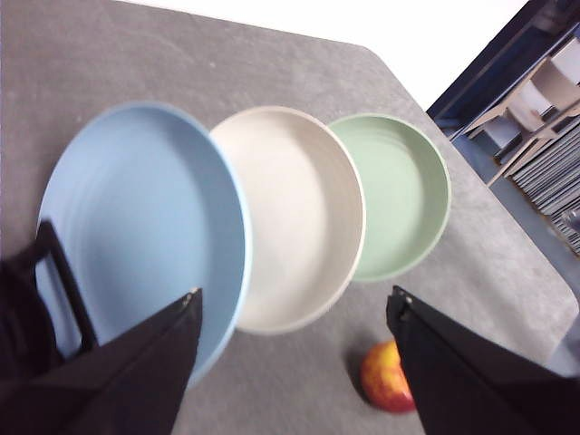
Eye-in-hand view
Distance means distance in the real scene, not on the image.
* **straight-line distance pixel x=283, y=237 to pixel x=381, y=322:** 216 mm.
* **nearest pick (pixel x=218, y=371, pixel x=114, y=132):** Pixel x=114, y=132.
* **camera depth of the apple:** 399 mm.
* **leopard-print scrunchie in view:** N.
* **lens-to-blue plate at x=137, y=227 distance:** 313 mm.
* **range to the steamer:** Can't see any steamer.
